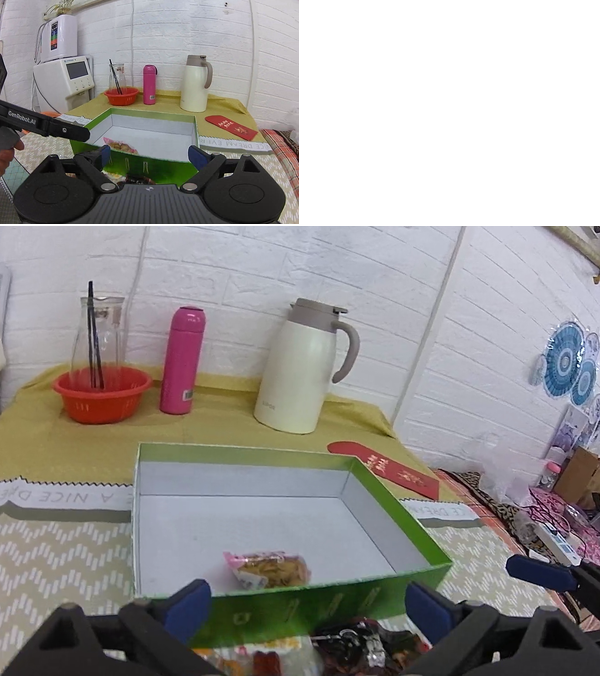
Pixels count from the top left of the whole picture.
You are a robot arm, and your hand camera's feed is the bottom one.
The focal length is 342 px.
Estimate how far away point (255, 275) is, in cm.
54.9
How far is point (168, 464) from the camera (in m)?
0.351
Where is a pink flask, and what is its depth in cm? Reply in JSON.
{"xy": [181, 359], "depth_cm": 52.7}
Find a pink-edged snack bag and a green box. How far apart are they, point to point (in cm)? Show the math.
Pink-edged snack bag: at (267, 568), depth ≈ 26.3 cm
Green box: at (326, 602), depth ≈ 25.1 cm
Difference across the image ≈ 5.2 cm
Depth difference = 26.3 - 25.1 = 1.2 cm
Distance = sqrt(difference across the image^2 + depth difference^2) = sqrt(5.2^2 + 1.2^2) = 5.3 cm
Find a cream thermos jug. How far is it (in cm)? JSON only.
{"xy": [306, 367], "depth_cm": 58.7}
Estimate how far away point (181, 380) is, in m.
0.547
